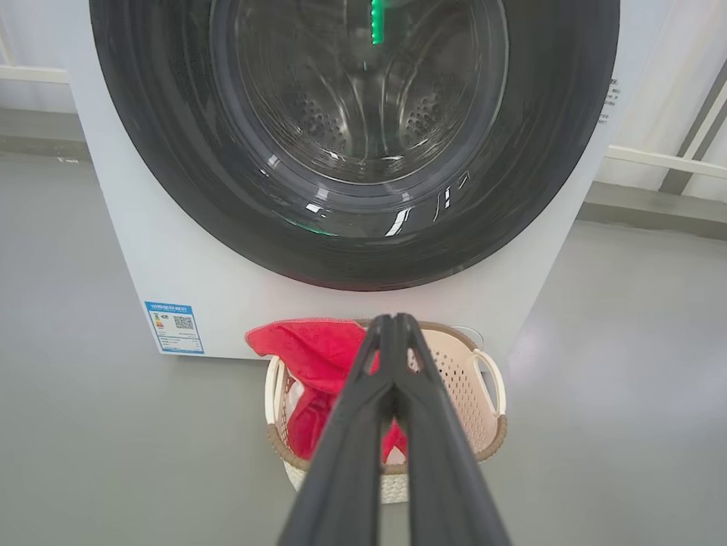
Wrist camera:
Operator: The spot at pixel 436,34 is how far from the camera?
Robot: Roughly 0.371 m
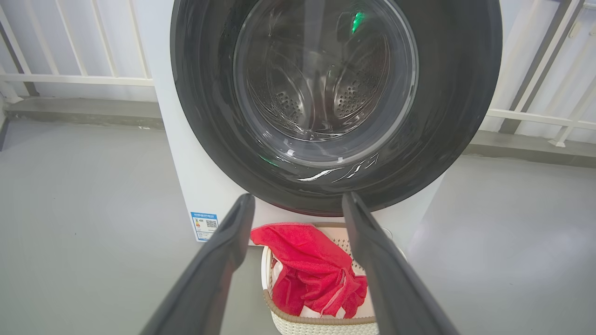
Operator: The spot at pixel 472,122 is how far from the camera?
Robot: Roughly 0.355 m
